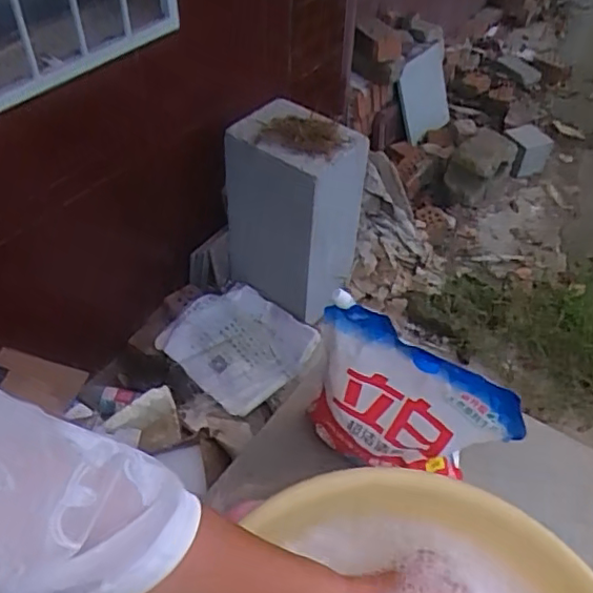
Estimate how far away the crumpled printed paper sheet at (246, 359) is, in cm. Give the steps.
Edge pixels: (195, 299), (286, 383)
Real span ≈ 35.7 cm
Span in pixels = √((286 − 195)² + (383 − 299)²) = 124 px
Focal length ≈ 630 px
Distance from the camera = focal length × real span ÷ span in pixels = 630 × 35.7 ÷ 124 = 181.4 cm
